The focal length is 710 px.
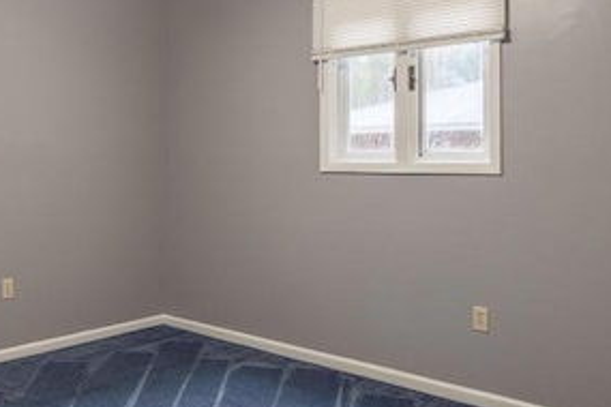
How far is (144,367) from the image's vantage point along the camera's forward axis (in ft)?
13.0

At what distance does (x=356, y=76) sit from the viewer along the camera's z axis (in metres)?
4.10

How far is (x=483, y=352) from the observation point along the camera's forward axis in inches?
144

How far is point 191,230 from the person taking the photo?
481cm

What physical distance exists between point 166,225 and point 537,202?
2501 millimetres

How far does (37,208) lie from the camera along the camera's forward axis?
13.4 feet

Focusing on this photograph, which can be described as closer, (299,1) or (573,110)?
(573,110)

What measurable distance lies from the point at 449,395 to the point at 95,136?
8.42 ft

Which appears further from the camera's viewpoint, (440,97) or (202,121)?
(202,121)

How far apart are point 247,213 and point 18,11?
1.88 metres

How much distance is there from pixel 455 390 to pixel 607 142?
4.52ft

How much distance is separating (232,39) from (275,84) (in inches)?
18.5

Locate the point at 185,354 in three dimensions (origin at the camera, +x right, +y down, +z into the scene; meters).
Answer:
(-0.74, 0.91, 4.28)

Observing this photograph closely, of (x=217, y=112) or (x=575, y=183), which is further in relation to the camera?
(x=217, y=112)

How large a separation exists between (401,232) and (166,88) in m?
2.03

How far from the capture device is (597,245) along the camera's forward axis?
3342 millimetres

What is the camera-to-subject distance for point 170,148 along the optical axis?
4.90m

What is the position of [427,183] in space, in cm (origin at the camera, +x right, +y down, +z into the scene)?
(60, -11, 379)

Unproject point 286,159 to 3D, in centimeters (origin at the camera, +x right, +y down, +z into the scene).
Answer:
(-13, -27, 432)

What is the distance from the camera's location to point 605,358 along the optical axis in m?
3.34

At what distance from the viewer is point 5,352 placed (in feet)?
12.8
